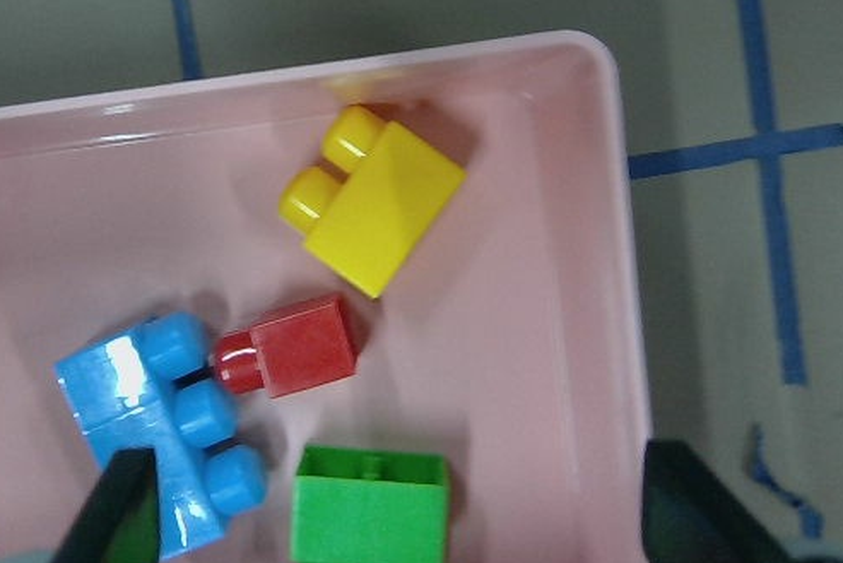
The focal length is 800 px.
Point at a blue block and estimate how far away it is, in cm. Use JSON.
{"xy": [130, 401], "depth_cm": 32.9}
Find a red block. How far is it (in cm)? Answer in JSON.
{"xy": [301, 349], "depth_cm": 32.6}
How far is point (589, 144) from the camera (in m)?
0.268
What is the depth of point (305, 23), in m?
0.352
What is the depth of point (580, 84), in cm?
26.6
